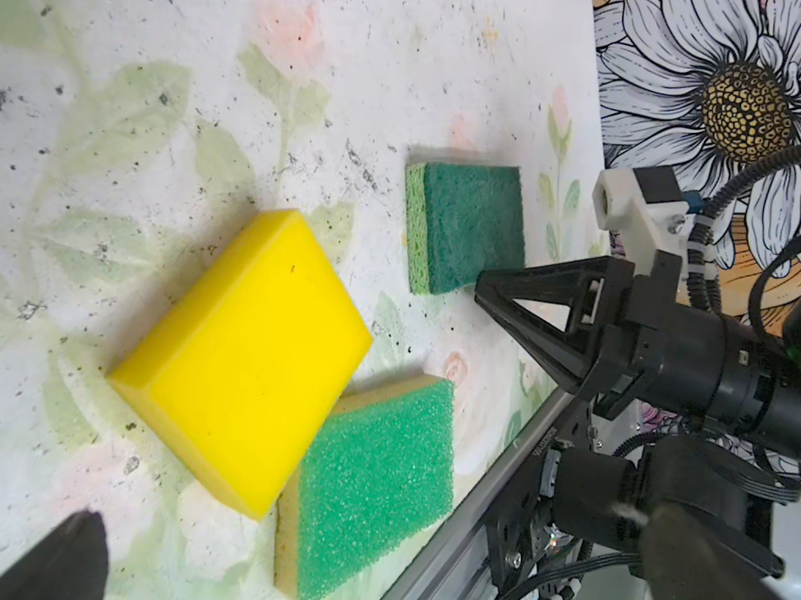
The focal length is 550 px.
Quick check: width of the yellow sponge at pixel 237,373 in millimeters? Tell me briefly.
I'd say 84 mm.
